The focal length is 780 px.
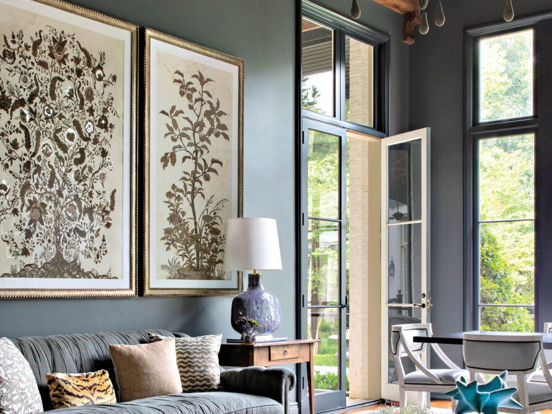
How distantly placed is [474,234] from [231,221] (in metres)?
3.00

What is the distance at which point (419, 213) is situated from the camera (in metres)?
7.02

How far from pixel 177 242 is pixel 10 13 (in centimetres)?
170

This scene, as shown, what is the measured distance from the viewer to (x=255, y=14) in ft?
19.6

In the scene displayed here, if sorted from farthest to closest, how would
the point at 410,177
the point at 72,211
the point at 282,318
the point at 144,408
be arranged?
the point at 410,177 > the point at 282,318 > the point at 72,211 > the point at 144,408

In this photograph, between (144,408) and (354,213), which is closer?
(144,408)

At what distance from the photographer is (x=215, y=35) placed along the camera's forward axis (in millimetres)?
5619

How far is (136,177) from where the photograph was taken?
4.84m

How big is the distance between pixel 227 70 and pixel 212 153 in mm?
627

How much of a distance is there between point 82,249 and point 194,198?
39.4 inches

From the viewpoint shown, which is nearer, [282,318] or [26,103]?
[26,103]

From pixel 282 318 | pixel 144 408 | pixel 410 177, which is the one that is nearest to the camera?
pixel 144 408

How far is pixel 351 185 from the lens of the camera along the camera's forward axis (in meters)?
7.35

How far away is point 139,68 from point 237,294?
1.69 meters

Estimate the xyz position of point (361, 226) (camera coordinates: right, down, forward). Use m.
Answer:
(0.79, 0.19, 7.31)

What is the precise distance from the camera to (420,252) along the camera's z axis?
23.1 ft

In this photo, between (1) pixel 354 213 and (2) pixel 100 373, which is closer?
(2) pixel 100 373

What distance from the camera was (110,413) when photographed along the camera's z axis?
3546 mm

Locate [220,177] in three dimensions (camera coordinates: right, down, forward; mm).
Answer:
(-389, -197, 5479)

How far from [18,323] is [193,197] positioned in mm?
1543

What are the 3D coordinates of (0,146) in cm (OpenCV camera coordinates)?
(-144, -31, 411)

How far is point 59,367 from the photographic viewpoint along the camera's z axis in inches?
157

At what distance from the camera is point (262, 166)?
5.91m
